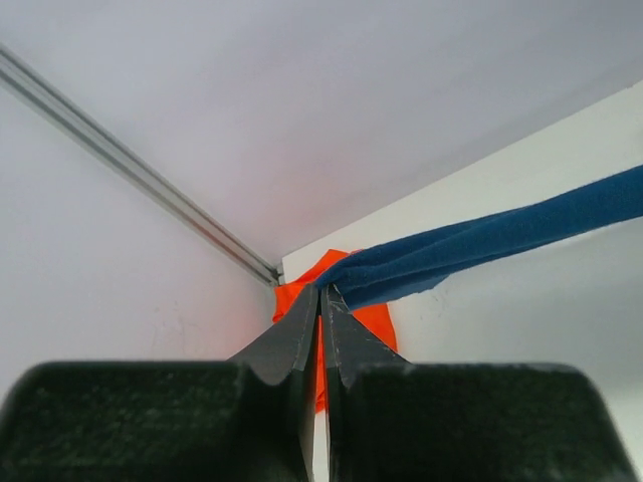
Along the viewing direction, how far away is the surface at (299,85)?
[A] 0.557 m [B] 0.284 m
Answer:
[A] 0.557 m
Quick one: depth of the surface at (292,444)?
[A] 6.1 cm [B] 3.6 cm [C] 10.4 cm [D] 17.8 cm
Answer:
[A] 6.1 cm
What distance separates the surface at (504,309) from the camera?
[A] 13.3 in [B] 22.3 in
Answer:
[B] 22.3 in
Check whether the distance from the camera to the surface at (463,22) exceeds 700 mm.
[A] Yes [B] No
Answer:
[B] No
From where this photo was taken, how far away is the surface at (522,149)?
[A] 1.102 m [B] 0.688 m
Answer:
[B] 0.688 m
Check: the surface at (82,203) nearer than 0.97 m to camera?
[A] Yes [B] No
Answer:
[A] Yes
